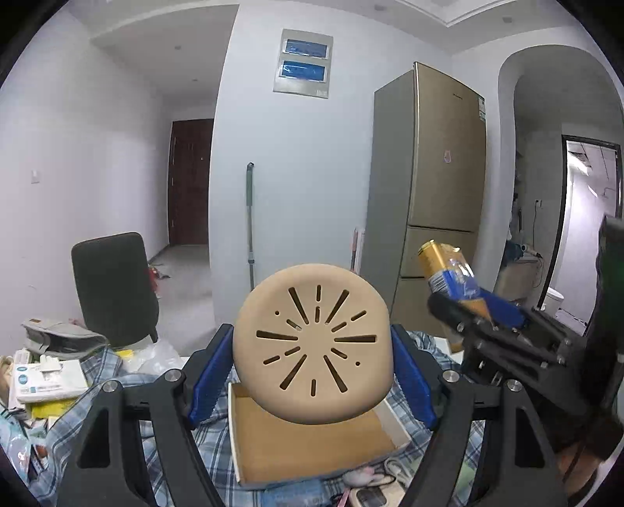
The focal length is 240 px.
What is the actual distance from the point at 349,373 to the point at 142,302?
1.095 m

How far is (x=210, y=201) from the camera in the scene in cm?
123.1

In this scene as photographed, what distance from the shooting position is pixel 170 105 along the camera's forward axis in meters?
2.739

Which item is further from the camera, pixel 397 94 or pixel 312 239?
pixel 312 239

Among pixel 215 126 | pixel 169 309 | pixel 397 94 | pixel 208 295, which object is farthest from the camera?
pixel 208 295

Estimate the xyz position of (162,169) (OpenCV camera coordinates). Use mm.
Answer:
(-2336, -1468, 3013)

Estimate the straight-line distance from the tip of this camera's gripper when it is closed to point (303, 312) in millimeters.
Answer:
22

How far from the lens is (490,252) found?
1294mm

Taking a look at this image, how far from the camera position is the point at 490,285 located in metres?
1.401

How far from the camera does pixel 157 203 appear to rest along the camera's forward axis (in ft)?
9.869

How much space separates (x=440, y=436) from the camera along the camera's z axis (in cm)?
4.8

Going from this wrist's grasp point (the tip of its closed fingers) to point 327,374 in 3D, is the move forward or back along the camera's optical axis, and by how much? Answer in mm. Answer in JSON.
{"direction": "back", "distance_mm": 34}

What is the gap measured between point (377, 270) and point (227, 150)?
108.3 centimetres

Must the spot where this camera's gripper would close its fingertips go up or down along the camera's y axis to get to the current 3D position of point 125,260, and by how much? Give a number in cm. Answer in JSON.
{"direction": "up", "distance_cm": 4.7}

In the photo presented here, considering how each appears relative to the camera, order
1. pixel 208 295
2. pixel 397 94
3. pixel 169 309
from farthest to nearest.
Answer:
1. pixel 208 295
2. pixel 169 309
3. pixel 397 94

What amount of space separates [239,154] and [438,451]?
4.565 ft

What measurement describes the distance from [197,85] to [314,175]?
2589 millimetres

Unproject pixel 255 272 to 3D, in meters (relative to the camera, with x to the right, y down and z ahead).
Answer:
(-0.337, 0.052, 1.415)

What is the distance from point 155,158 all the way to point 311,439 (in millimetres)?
3735

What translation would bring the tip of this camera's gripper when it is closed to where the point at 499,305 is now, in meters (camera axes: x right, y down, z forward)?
(0.156, 0.000, 0.022)

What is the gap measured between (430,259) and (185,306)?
2282 mm

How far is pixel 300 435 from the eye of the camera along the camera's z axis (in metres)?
0.300

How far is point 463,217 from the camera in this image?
3.451 ft

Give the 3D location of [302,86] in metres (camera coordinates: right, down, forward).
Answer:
(-0.055, -1.036, 1.125)

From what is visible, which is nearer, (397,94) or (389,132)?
(397,94)

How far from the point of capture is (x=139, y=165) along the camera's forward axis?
2.235 m

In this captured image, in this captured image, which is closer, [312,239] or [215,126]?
[215,126]
